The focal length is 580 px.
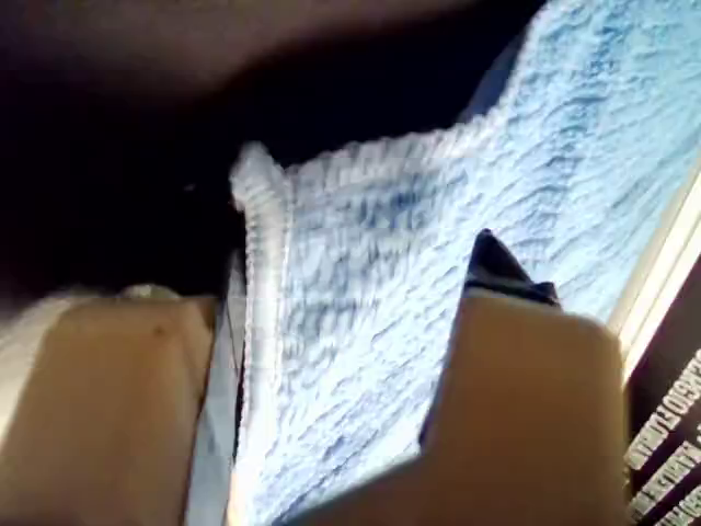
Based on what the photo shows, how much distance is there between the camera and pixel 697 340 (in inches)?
23.37
